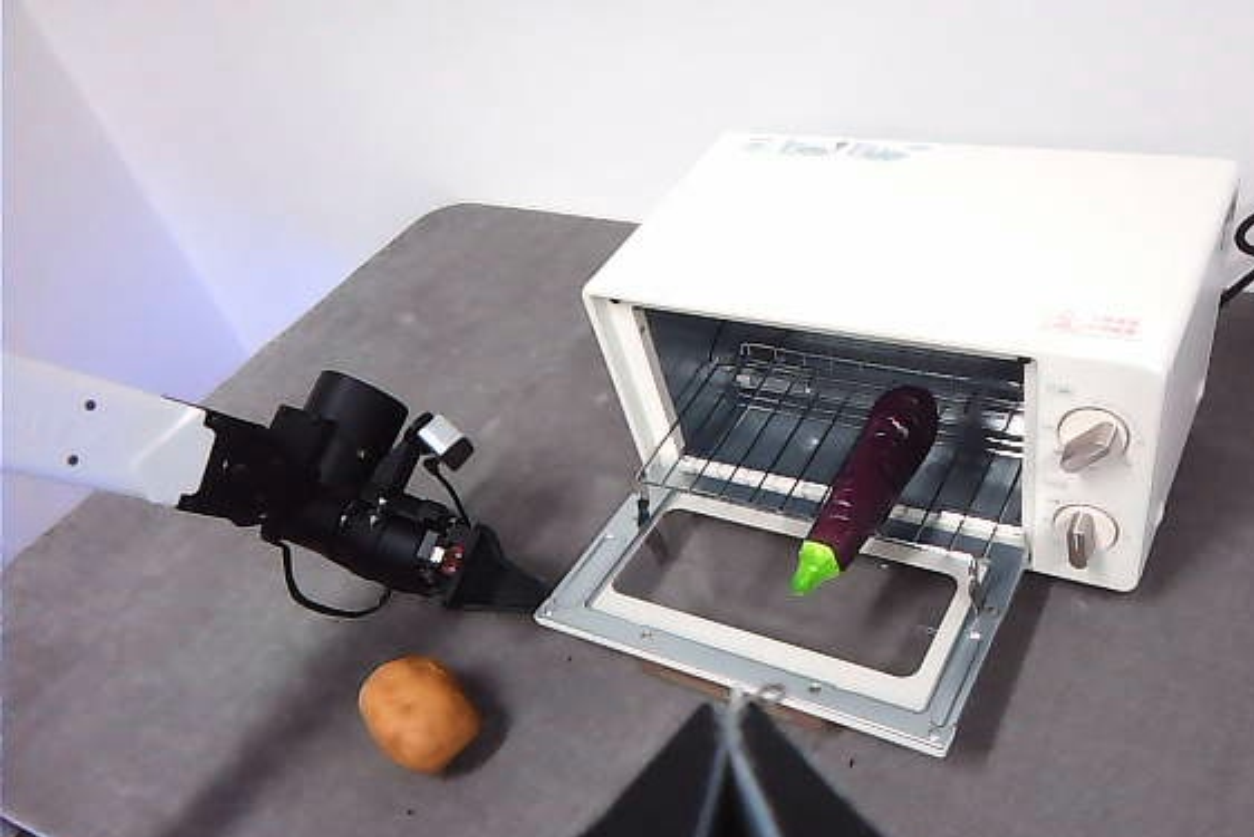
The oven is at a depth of 577mm.
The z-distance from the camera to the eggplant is 615mm.
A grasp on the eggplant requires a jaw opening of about 40mm.
